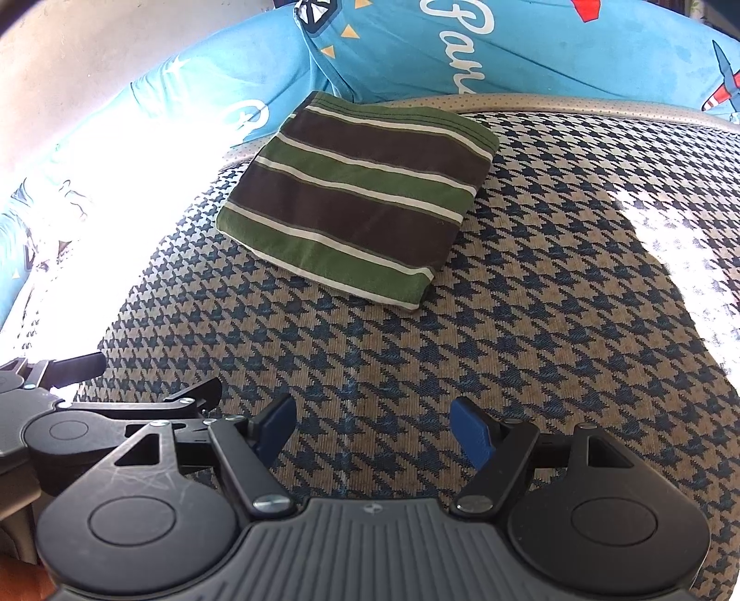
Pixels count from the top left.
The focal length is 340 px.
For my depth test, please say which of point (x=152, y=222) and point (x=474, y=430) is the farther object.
point (x=152, y=222)
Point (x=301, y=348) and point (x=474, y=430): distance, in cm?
15 centimetres
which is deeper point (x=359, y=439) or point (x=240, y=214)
point (x=240, y=214)
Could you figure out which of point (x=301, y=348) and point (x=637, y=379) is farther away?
point (x=301, y=348)
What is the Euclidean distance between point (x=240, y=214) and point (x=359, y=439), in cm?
20 centimetres
